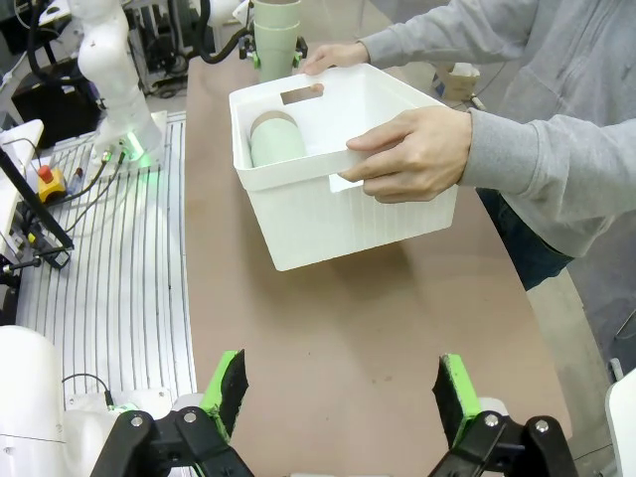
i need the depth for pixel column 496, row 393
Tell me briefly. I'd estimate 50.6 cm.
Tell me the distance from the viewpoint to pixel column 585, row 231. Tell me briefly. About 56.1 cm from the camera.
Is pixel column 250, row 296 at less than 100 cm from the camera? Yes.
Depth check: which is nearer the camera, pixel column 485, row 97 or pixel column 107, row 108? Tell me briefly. pixel column 107, row 108
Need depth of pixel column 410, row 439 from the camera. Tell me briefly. Maybe 47.1 cm.
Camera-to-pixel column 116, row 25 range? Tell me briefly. I'd say 58.6 cm.
